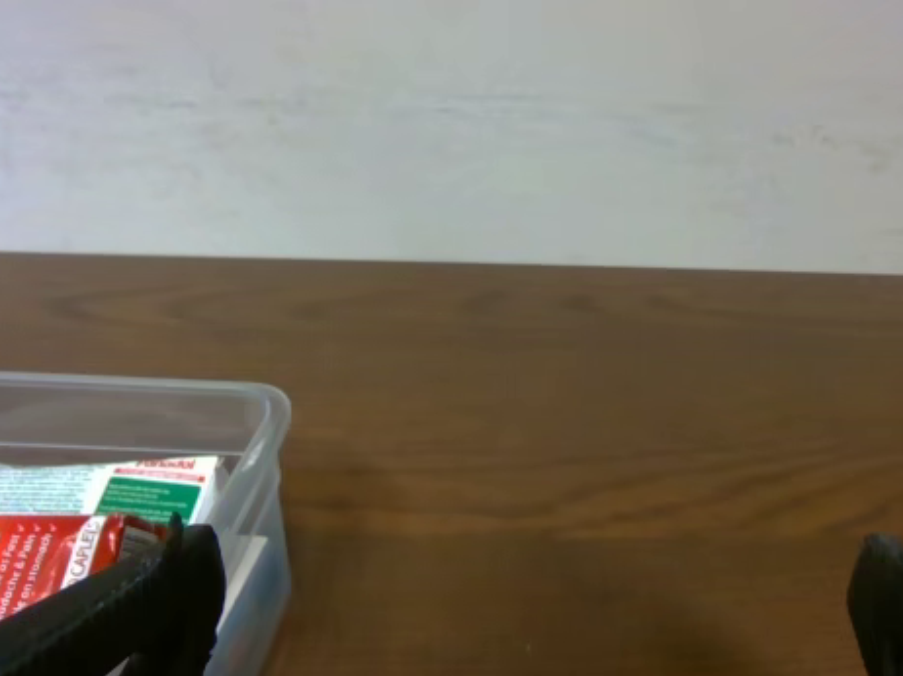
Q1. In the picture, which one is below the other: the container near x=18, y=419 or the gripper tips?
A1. the gripper tips

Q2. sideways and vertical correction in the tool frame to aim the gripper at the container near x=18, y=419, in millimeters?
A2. left 209 millimeters, then down 59 millimeters

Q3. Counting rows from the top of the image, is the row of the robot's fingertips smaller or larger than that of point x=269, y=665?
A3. smaller

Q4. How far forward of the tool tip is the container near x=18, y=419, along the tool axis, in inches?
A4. 5.7 inches

